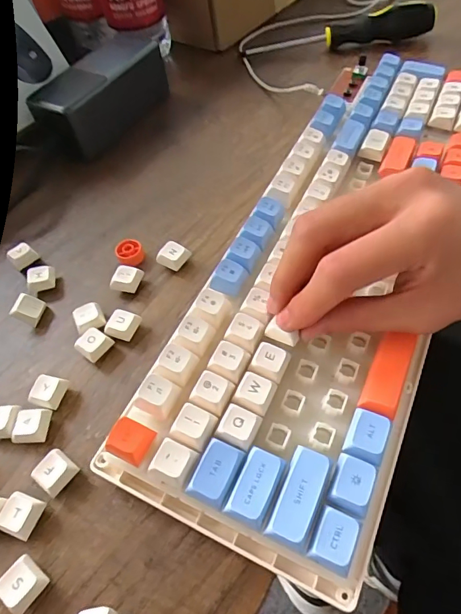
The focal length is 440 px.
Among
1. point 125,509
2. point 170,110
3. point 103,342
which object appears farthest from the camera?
point 170,110

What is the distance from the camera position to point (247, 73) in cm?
45.5

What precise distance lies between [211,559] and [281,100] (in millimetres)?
389

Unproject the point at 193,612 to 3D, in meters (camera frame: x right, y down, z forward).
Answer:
(-0.016, 0.133, 0.192)

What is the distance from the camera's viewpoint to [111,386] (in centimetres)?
26.0

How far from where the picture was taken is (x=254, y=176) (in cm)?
35.7

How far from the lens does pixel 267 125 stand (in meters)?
0.397

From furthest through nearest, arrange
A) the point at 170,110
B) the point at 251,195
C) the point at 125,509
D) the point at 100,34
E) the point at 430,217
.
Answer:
the point at 100,34 > the point at 170,110 > the point at 251,195 > the point at 125,509 > the point at 430,217

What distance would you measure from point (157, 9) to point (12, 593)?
51.5 centimetres

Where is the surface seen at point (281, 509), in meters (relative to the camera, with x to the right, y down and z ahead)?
(0.022, 0.085, 0.185)

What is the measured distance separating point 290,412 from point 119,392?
0.102 meters

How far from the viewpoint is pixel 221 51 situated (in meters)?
0.489

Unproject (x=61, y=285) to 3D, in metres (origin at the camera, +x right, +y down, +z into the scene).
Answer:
(-0.119, -0.015, 0.310)

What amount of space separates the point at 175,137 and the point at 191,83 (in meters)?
0.092

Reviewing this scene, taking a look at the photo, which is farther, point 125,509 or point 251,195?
point 251,195

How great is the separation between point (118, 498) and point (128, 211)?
8.42 inches

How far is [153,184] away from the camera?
0.367 m

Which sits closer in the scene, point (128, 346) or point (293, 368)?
point (293, 368)

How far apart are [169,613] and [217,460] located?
69mm

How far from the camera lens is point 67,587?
201 millimetres

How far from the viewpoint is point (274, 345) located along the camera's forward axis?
9.05 inches

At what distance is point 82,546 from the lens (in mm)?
212

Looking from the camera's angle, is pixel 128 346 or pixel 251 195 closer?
pixel 128 346
